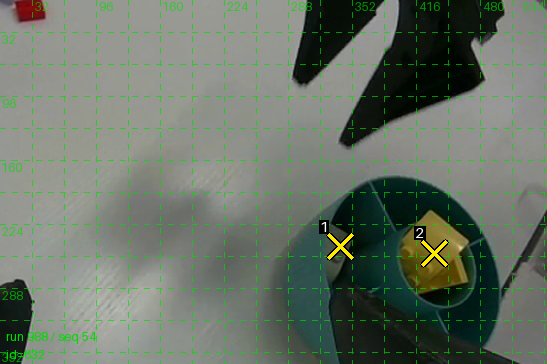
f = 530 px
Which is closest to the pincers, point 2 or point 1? point 2
